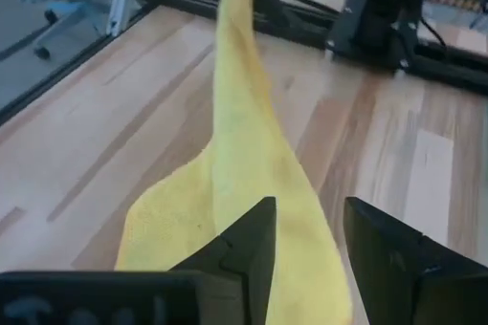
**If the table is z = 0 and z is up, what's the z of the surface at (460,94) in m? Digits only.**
0.000

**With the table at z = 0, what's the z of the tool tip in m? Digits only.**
0.182

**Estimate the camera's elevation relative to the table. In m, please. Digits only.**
0.279

